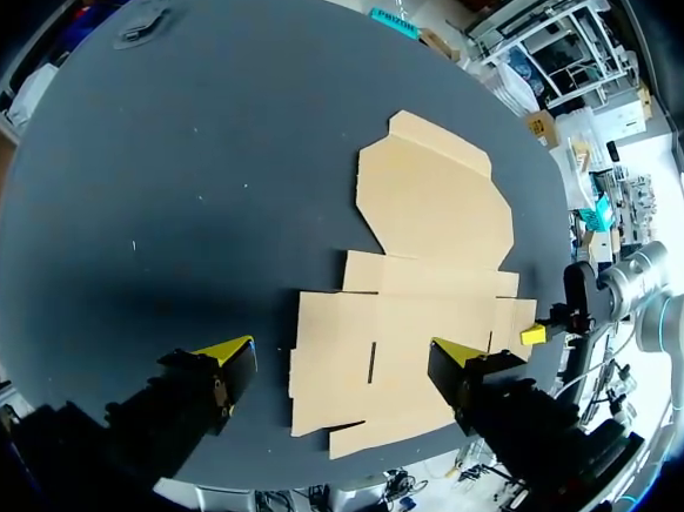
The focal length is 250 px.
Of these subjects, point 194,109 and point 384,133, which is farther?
point 384,133

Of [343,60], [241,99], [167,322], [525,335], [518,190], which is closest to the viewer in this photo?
[167,322]

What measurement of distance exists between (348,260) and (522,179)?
403 mm

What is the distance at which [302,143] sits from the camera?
0.707 feet

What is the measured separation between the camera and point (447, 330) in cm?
26.3

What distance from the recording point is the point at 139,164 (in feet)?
0.51

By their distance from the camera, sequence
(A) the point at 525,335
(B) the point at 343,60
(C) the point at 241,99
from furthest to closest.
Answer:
(A) the point at 525,335, (B) the point at 343,60, (C) the point at 241,99

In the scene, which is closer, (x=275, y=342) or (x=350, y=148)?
(x=275, y=342)

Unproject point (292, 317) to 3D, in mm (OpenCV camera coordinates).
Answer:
(-42, 52, 201)

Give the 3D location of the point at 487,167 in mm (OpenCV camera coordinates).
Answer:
(222, -136, 316)

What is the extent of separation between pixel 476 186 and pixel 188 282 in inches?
14.10

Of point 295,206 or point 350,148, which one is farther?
point 350,148

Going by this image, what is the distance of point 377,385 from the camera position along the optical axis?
0.736ft

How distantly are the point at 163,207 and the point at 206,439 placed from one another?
0.704 ft

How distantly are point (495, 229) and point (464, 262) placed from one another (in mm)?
90

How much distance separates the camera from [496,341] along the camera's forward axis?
0.981 feet

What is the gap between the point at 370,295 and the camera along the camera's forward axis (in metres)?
0.23

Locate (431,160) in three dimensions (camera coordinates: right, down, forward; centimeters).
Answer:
(10.9, -11.6, 27.2)

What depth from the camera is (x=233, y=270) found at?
0.19m

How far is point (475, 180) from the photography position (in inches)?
11.89

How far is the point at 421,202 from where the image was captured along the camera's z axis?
0.26m

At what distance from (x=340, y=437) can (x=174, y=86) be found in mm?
395

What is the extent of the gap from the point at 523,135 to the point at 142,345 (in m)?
0.74
